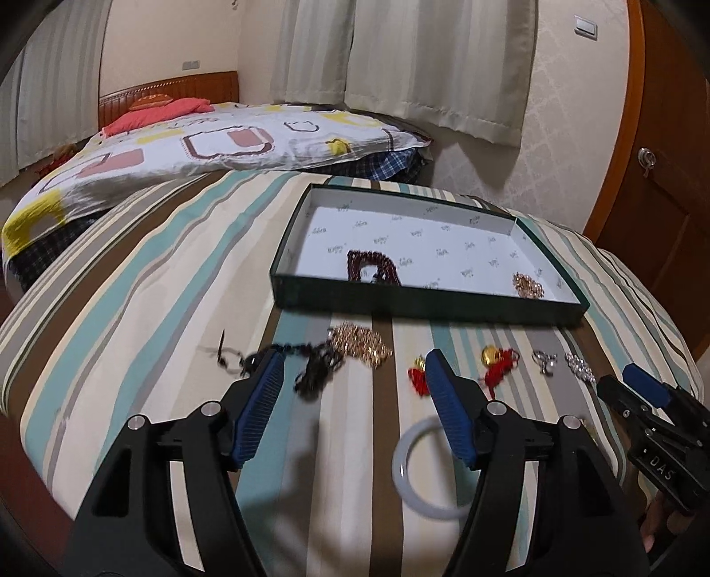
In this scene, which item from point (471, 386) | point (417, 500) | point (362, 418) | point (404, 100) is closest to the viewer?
point (471, 386)

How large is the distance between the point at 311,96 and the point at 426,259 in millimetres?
1368

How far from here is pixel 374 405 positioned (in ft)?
0.530

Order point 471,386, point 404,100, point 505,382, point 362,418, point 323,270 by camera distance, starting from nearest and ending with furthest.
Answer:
point 471,386 < point 362,418 < point 505,382 < point 323,270 < point 404,100

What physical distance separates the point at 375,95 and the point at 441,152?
1.298 feet

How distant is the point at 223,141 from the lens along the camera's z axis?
0.615 m

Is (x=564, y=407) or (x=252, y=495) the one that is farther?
(x=564, y=407)

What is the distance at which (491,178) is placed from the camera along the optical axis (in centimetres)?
90.1

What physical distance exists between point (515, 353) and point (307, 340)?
0.170 m

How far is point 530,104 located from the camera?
650 millimetres

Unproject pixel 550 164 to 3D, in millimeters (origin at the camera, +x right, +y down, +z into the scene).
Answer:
(679, -428, 705)

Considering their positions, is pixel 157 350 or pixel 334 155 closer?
pixel 157 350

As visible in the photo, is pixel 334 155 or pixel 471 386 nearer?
pixel 471 386

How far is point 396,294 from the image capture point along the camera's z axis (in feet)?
0.681

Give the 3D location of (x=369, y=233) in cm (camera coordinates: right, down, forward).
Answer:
(1.7, -6.4, 32.9)

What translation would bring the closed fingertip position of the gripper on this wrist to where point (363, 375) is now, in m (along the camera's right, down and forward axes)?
(0.006, 0.025, 0.048)

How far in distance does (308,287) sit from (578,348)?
28.0 centimetres

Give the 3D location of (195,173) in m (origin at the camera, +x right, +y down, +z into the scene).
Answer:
(-0.369, -0.261, 0.512)

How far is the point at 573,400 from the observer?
0.547 feet

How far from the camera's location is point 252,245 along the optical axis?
282 mm

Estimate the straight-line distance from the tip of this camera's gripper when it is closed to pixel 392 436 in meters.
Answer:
0.061

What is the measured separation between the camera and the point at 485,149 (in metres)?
0.863

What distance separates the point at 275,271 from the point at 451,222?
286mm

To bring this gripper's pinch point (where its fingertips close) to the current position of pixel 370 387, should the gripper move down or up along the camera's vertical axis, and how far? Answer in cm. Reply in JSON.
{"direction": "down", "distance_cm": 3.2}

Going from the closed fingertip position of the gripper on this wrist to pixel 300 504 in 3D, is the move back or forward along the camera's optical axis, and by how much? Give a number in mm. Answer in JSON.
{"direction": "back", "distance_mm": 23}

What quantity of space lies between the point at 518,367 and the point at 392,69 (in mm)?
1170

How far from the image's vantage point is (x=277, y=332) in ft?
0.651
